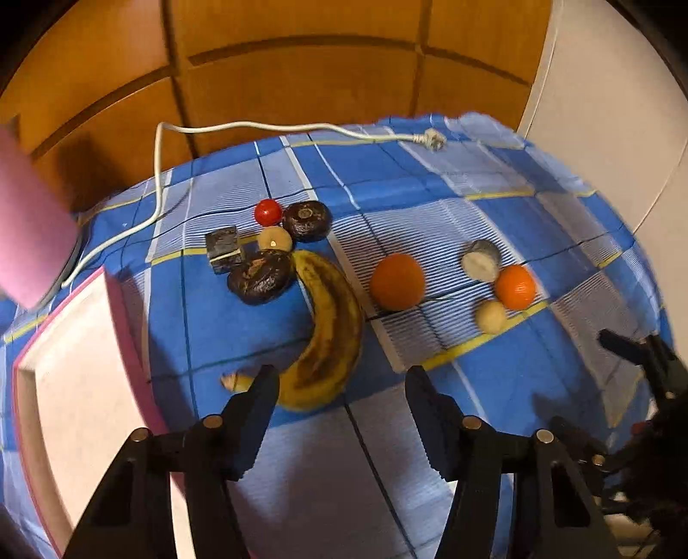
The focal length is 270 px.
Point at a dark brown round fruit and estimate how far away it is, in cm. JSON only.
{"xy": [306, 222], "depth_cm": 21.1}
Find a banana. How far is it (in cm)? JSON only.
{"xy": [318, 375], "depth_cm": 14.2}
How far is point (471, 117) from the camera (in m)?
0.420
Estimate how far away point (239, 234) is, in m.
0.226
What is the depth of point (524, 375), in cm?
16.3
